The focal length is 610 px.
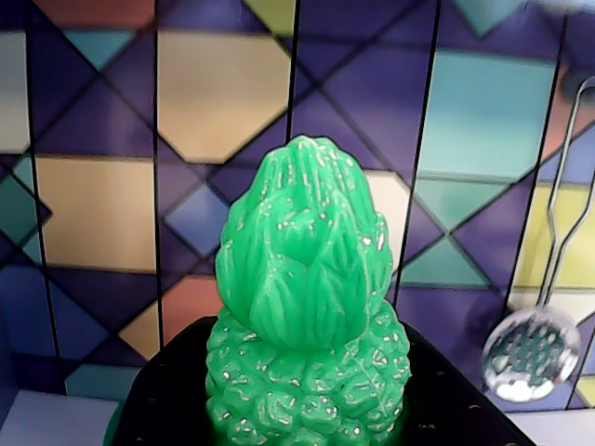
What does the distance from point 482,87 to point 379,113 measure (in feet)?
0.135

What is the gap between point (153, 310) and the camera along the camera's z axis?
0.264 metres

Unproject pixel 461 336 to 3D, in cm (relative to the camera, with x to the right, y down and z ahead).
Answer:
(6.7, 5.5, 28.3)

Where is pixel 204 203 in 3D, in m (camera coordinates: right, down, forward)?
(-0.046, -0.006, 0.244)

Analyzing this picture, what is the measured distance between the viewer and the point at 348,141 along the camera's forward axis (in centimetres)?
23.8

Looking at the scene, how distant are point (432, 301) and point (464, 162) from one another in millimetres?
67

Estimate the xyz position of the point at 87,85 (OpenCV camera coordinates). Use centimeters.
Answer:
(-8.6, -5.0, 22.2)

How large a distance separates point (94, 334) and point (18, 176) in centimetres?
7.8

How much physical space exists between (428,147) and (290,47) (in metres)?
0.067

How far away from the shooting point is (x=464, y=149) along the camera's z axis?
24.3cm

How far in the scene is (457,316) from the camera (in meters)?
0.278

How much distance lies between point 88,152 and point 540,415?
26.3 centimetres

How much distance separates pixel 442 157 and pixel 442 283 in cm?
5.9

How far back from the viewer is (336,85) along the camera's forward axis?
229 mm

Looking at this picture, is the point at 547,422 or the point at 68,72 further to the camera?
the point at 547,422

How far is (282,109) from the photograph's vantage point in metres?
0.231

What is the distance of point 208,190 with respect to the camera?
242mm

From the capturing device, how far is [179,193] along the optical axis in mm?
242

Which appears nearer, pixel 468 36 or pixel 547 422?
pixel 468 36

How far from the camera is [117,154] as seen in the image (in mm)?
234
